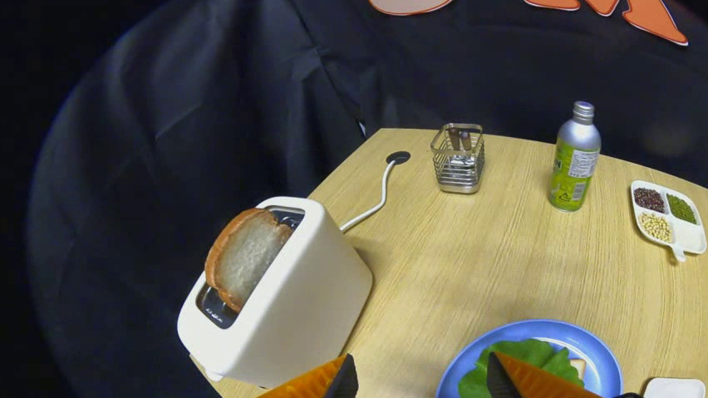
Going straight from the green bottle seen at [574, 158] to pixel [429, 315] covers 31 centimeters.
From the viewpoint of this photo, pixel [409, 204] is 48 centimeters away.
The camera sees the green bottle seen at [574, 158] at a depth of 27 centimeters.
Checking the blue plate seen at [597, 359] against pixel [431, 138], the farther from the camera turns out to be pixel [431, 138].
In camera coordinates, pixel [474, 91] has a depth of 63 centimeters.
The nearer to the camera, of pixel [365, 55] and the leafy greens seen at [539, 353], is the leafy greens seen at [539, 353].
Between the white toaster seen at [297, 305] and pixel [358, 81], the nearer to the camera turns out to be the white toaster seen at [297, 305].
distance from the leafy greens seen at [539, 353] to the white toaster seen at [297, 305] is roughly 25 centimeters
